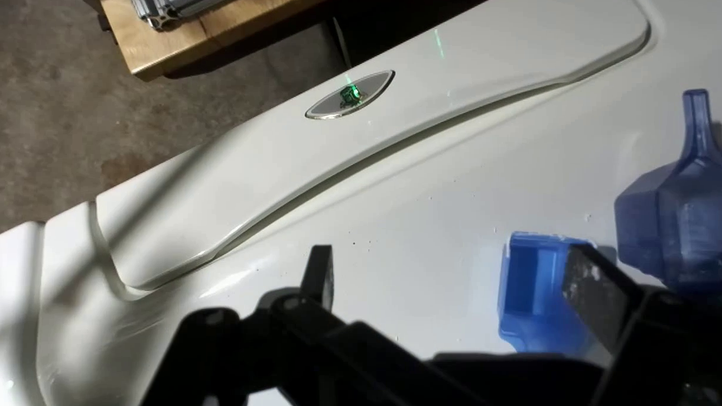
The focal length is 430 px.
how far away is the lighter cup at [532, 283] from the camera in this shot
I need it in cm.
31.4 cm.
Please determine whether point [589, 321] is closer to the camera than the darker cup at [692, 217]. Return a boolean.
True
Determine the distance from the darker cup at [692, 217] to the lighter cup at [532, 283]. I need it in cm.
11.8 cm.
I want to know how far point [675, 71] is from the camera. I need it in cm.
35.0 cm.
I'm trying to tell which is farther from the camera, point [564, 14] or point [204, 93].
Point [204, 93].
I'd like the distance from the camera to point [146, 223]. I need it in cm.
41.2 cm.
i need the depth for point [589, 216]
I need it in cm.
34.1 cm.
